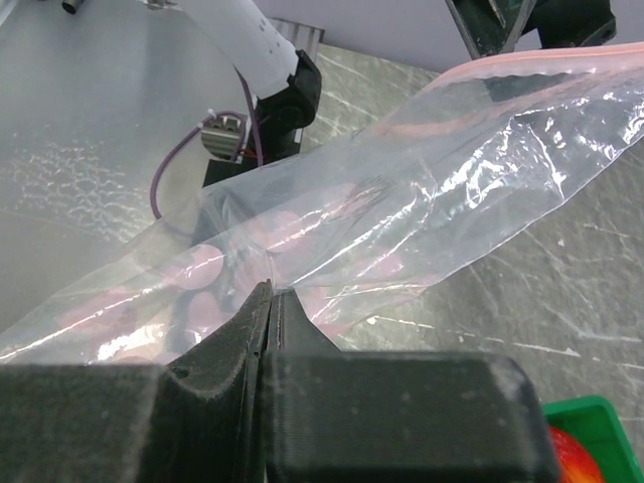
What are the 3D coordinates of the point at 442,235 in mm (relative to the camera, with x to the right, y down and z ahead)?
(49, -2, 182)

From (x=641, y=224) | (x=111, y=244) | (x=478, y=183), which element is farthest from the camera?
(x=641, y=224)

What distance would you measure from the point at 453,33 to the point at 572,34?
1.550ft

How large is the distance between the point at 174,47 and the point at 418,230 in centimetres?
68.3

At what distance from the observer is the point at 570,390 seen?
595 millimetres

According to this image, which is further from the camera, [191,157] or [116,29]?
[116,29]

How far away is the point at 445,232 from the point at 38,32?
0.771 metres

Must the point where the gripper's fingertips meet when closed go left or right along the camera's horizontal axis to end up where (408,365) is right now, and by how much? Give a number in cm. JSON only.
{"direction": "right", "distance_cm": 2.3}

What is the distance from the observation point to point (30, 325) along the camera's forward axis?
46.5cm

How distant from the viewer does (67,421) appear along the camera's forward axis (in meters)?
0.030

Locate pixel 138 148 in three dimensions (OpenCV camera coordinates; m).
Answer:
(-0.264, -0.133, 0.607)

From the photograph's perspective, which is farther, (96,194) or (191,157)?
(191,157)

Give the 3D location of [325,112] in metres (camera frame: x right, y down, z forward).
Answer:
(0.004, -0.214, 0.726)

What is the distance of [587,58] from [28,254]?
0.572 metres

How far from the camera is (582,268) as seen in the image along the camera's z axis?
2.283ft

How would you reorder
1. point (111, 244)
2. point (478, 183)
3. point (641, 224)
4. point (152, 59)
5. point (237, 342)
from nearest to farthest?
1. point (237, 342)
2. point (478, 183)
3. point (111, 244)
4. point (152, 59)
5. point (641, 224)

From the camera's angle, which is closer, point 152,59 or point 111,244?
point 111,244

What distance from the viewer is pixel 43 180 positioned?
551mm

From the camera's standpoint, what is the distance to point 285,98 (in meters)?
0.531

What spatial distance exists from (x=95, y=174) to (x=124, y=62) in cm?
21.8

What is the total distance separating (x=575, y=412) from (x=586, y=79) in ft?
1.531

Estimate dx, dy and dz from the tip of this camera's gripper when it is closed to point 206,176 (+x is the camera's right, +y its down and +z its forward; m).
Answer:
(-0.148, -0.110, 0.461)

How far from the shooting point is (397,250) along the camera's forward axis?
0.589ft

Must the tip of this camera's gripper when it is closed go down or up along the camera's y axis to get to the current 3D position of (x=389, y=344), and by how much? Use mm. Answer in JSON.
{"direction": "down", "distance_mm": 114}

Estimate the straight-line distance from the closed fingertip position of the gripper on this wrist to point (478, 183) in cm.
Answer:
9.9

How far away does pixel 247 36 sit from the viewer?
478 mm

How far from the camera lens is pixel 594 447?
0.539 metres
